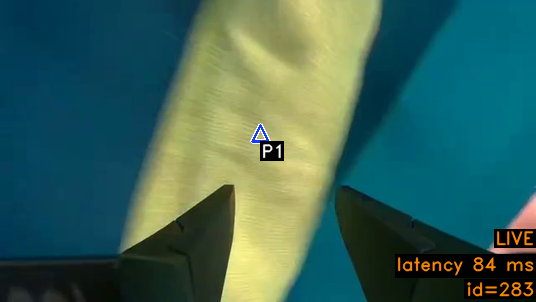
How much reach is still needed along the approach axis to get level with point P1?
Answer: 2.6 cm
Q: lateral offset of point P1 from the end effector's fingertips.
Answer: 1.4 cm to the left
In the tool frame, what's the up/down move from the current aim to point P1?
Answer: 1.9 cm up
